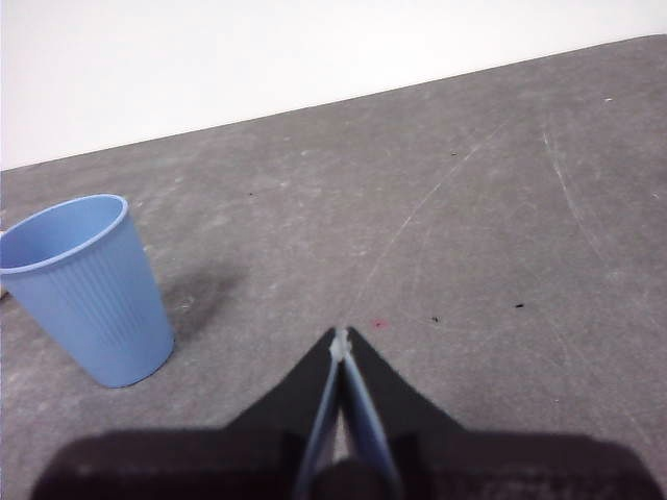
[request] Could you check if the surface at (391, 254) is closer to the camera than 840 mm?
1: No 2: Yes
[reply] 2
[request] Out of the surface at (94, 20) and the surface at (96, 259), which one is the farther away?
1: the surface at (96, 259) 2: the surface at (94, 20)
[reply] 2
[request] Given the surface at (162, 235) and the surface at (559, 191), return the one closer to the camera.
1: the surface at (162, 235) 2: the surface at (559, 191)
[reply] 2
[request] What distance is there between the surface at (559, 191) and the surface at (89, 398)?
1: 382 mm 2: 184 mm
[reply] 1
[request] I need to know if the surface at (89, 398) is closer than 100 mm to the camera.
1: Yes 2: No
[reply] 2
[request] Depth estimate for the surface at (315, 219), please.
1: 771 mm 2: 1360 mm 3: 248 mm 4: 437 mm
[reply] 4
